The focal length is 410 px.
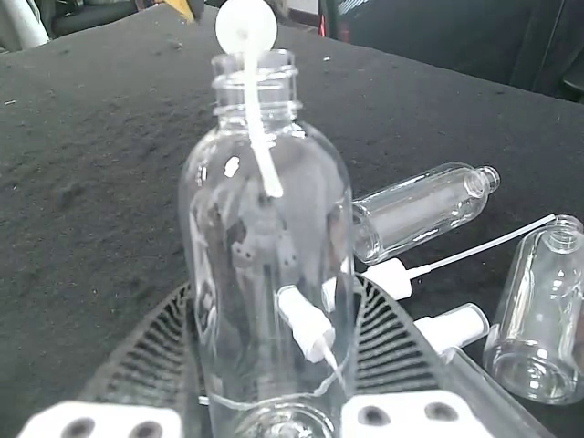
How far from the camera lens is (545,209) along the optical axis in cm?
28.5

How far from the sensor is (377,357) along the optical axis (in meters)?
0.124

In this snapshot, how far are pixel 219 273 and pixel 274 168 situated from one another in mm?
39

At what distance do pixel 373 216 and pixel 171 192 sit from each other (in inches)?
6.43

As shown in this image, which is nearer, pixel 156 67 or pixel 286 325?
pixel 286 325

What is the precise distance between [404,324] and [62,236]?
257 mm

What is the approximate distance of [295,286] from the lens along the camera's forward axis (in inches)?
5.35

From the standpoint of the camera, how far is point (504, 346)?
19.8 centimetres

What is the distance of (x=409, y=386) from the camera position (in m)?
0.112

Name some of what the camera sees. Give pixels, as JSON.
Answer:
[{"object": "clear open bottle", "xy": [265, 247]}]

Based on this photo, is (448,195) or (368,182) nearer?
(448,195)

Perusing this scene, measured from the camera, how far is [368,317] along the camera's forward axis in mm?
140

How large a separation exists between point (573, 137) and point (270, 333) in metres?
0.335

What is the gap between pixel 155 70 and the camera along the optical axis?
479 millimetres

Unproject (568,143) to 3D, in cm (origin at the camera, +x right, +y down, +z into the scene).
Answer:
(23.0, -5.8, 33.8)

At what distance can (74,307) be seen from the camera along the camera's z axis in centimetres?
25.1

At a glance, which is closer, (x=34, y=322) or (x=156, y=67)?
(x=34, y=322)

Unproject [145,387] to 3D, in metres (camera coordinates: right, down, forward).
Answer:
(-0.038, 0.047, 0.112)
